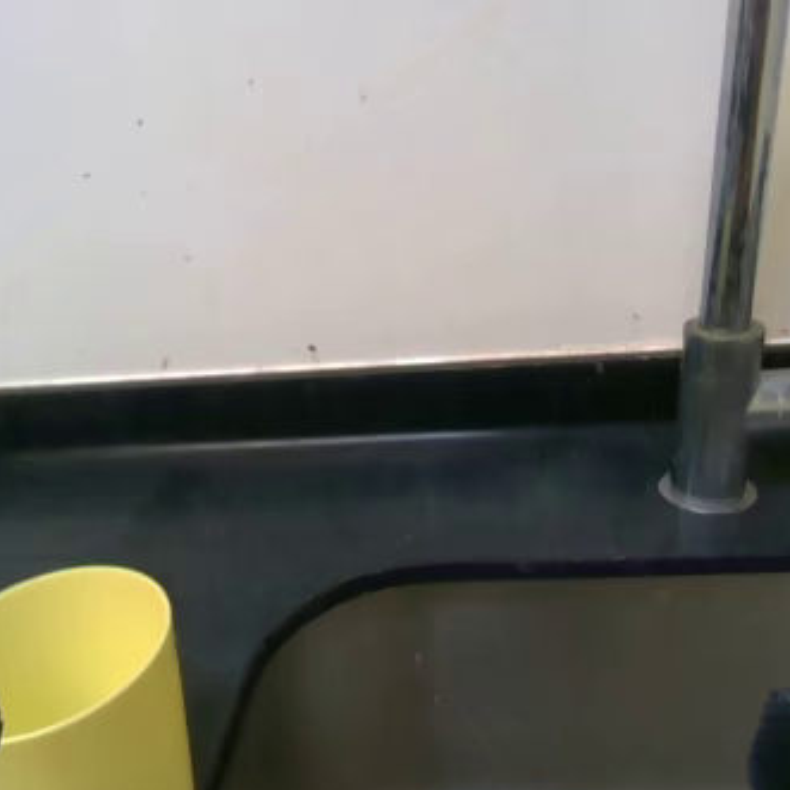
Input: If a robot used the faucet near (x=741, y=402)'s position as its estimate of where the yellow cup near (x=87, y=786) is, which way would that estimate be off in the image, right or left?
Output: right
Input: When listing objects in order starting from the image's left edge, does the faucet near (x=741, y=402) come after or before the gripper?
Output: after
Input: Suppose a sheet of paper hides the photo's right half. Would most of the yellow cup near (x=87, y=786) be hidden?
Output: no
